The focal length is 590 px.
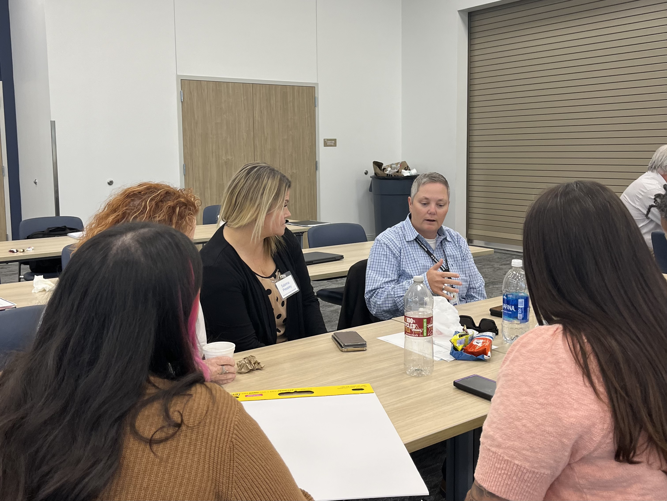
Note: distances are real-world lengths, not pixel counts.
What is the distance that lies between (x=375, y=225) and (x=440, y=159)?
1.32 m

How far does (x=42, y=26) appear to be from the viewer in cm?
630

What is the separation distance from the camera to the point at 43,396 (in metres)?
0.88

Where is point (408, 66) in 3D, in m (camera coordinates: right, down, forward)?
(1.12, -2.72, 8.81)

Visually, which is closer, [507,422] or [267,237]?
[507,422]

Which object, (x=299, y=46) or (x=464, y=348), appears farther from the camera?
(x=299, y=46)

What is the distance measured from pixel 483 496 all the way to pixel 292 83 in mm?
7413

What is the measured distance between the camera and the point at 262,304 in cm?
246

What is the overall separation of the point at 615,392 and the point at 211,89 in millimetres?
7022

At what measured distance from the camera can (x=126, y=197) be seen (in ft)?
7.09

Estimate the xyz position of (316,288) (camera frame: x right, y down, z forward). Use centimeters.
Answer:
(-18, 40, 626)

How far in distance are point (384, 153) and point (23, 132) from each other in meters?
4.98

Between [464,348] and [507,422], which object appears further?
[464,348]

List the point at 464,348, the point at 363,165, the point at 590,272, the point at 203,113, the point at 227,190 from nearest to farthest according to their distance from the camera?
the point at 590,272, the point at 464,348, the point at 227,190, the point at 203,113, the point at 363,165

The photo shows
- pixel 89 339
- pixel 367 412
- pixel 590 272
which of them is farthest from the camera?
pixel 367 412

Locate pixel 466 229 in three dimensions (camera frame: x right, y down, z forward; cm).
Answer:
(194, -31, 866)

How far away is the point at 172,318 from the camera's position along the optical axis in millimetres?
942

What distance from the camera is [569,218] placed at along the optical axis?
3.58ft

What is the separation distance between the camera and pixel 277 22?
7707 millimetres

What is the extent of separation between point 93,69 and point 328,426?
6189 millimetres

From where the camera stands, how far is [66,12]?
20.6 feet

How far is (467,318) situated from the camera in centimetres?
235

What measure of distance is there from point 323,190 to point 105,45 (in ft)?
11.0
